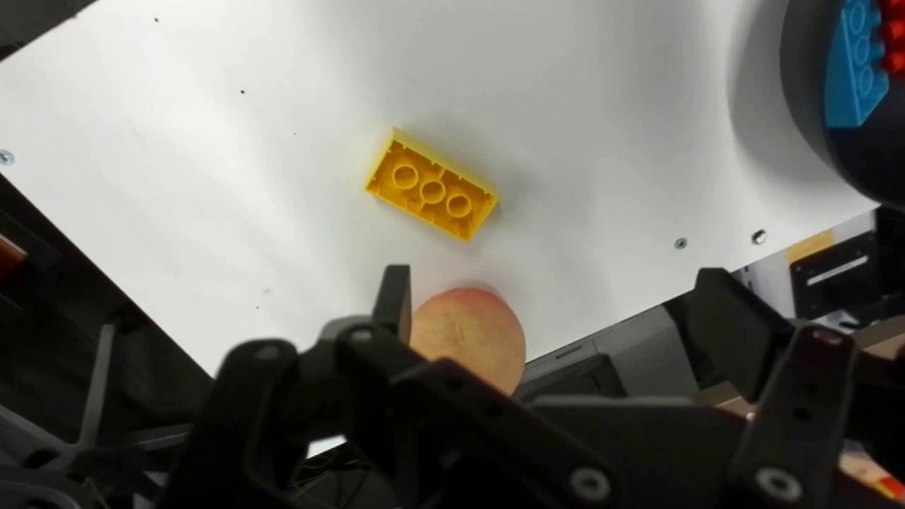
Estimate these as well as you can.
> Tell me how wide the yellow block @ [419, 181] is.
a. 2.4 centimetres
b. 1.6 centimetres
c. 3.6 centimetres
c
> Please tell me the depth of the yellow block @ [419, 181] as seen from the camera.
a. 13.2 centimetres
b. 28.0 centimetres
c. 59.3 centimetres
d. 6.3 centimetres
b
